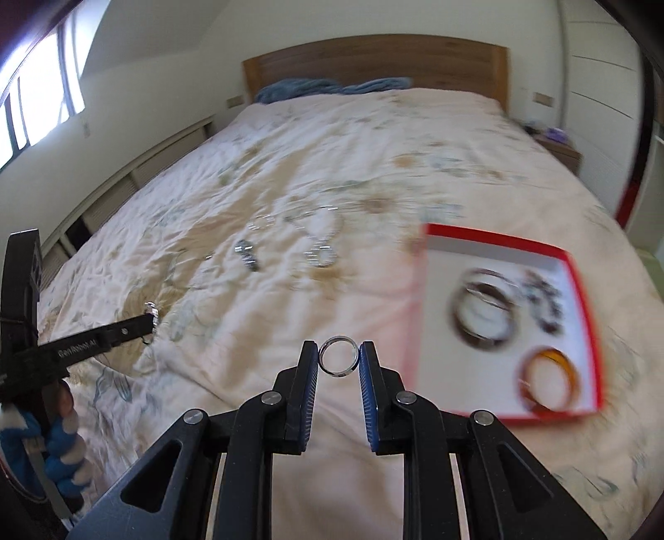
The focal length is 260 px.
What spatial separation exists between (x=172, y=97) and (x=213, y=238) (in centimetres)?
186.5

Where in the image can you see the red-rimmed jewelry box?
(577, 286)

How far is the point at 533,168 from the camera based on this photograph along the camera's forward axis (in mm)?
467

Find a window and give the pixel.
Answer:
[37,104]

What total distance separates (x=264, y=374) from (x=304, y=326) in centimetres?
6.5

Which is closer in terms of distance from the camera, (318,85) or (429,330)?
(429,330)

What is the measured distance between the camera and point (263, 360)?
0.243m

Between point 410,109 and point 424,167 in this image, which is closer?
point 424,167

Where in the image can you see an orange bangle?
[544, 384]

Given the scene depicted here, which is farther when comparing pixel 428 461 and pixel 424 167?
pixel 424 167

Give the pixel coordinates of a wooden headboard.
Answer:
(373,62)

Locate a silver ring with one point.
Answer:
(338, 360)

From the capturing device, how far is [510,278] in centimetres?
25.6

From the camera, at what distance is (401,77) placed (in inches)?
42.94

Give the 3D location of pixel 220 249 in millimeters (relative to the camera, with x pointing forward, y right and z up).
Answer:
(382, -191, 54)

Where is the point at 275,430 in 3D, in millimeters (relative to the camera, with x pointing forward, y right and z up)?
(66, -19, -44)

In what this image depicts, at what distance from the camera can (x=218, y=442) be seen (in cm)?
6.1

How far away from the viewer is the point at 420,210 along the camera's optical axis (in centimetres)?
35.7

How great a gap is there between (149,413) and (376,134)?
81.9cm

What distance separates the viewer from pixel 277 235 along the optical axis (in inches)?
14.96

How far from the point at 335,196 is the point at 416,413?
39.4 cm

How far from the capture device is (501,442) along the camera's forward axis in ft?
0.167
